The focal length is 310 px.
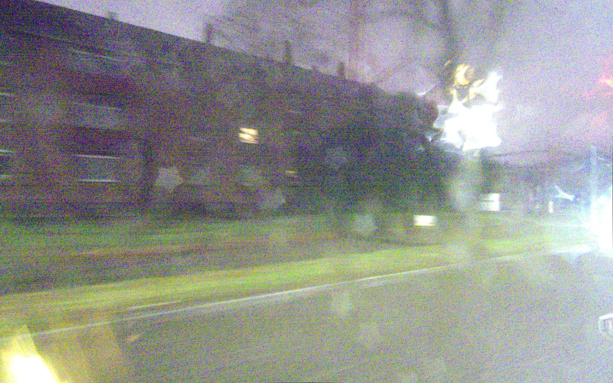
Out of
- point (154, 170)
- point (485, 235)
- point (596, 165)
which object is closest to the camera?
point (485, 235)

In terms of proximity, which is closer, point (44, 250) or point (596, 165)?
point (44, 250)

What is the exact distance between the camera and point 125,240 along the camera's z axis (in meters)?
7.48

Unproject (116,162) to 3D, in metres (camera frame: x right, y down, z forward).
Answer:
(-11.24, -1.77, 18.33)

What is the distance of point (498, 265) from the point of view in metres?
7.89

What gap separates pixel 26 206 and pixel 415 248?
63.1ft

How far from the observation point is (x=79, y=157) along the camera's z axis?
688 inches

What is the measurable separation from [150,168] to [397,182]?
48.3 feet

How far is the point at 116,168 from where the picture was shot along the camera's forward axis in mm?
18314

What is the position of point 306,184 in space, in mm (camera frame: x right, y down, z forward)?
(-147, -466, 16739)

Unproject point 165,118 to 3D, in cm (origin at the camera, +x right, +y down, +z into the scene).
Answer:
(-891, -450, 1960)

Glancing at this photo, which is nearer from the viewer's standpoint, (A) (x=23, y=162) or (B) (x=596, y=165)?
(B) (x=596, y=165)

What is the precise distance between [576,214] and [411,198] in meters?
22.7

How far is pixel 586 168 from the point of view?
12931 mm

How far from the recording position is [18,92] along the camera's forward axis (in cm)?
1605

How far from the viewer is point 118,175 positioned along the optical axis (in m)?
18.4

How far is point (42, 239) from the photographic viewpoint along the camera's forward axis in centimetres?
744

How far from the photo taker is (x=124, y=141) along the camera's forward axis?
1759 cm

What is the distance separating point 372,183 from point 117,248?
951 cm

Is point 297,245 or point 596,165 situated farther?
point 596,165

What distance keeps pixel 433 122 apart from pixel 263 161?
9081 mm

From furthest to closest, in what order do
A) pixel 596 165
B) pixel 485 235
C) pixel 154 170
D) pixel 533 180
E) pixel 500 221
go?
pixel 533 180, pixel 154 170, pixel 500 221, pixel 596 165, pixel 485 235

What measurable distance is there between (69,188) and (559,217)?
37.2m
